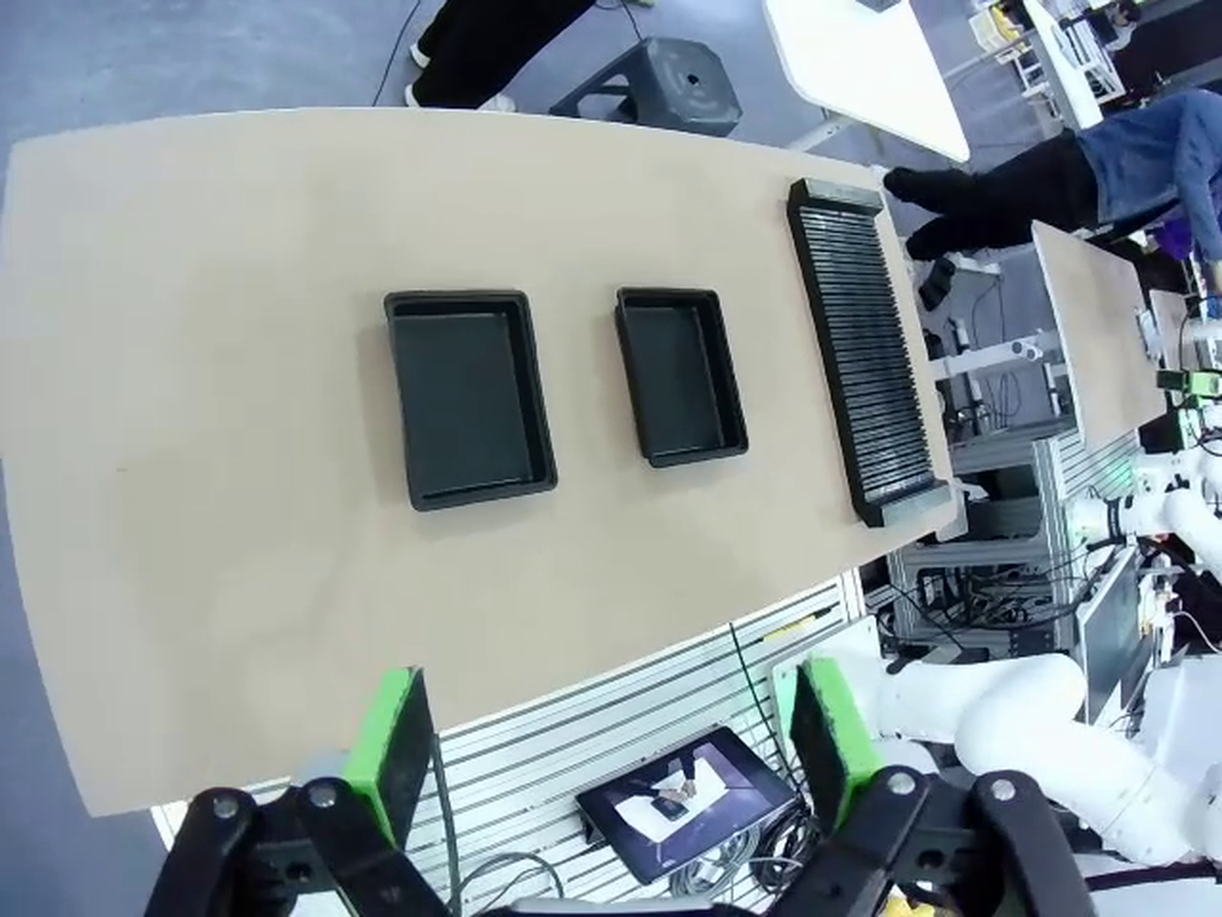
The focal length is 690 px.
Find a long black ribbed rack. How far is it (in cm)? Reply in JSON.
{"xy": [892, 486], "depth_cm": 90.1}
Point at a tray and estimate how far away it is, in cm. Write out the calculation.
Pixel: (478, 440)
Endpoints: (401, 403), (539, 383)
Apparent size = √((539 - 401)² + (403 - 383)²) = 139 px
Real size ≈ 12.8 cm
Depth = focal length · real size / apparent size = 690 · 12.8 / 139 = 63.5 cm
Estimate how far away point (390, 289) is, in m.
0.592
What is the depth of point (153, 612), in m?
0.456
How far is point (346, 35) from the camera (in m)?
1.430
